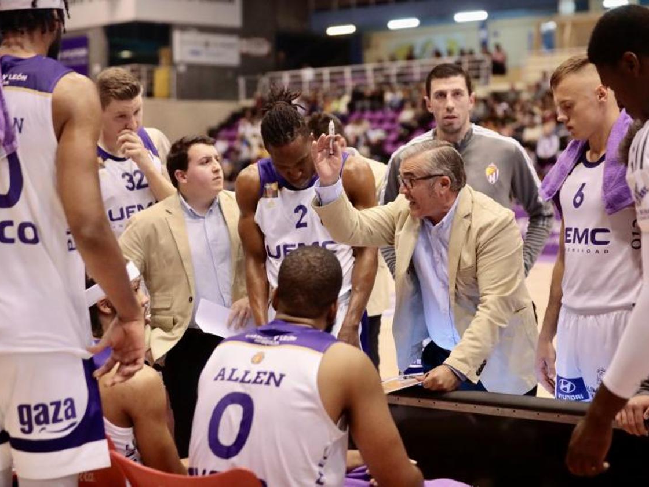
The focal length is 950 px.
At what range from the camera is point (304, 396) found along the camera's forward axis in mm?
2575

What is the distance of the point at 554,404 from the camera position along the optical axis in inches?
130

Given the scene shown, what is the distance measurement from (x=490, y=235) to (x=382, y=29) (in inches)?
1339

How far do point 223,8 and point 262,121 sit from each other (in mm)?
27548

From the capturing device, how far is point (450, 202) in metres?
4.07

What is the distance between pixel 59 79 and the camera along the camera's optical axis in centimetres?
254

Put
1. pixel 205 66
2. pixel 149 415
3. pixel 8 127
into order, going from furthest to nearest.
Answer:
pixel 205 66, pixel 149 415, pixel 8 127

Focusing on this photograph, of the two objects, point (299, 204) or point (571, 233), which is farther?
point (299, 204)

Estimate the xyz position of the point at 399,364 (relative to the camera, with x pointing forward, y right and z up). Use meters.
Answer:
(4.42, 0.35, -0.57)

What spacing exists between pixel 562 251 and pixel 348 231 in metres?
0.93

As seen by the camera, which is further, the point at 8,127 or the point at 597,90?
the point at 597,90

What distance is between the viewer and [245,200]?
4.82m

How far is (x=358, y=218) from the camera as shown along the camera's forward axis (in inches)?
165

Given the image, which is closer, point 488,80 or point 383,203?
point 383,203

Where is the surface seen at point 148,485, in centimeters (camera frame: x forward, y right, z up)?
(259, -48, -66)

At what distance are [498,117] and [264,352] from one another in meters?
18.8

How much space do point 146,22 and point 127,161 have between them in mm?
28351

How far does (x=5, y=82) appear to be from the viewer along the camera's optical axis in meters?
2.55

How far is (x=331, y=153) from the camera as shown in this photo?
388cm

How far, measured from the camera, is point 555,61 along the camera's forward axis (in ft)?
88.0

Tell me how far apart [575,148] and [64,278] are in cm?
227

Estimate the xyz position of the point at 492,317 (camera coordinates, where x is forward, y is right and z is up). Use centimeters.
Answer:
(387, 68, -30)

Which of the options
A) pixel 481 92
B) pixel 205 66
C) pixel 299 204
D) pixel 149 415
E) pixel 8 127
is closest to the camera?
pixel 8 127
